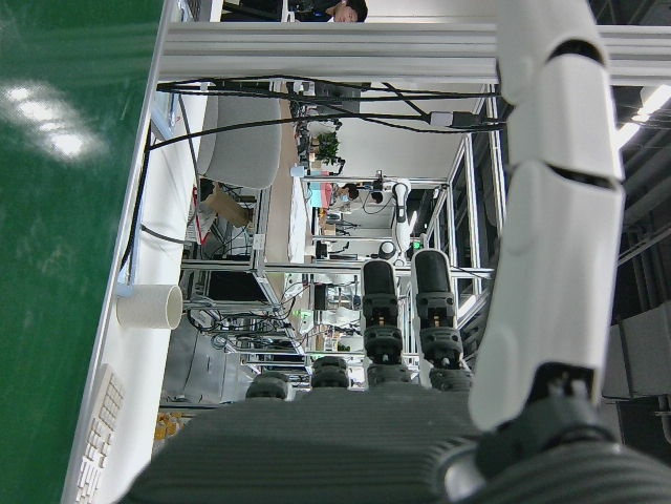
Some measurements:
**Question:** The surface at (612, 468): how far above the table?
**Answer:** 17.2 cm

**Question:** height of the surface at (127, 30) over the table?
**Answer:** 0.0 cm

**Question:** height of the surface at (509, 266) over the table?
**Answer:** 16.2 cm

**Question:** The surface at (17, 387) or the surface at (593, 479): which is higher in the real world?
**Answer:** the surface at (593, 479)

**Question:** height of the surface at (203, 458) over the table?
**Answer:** 11.2 cm

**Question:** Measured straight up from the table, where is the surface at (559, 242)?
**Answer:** 16.7 cm

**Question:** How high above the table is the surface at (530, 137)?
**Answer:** 16.4 cm

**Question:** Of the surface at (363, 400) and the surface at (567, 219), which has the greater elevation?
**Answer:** the surface at (567, 219)

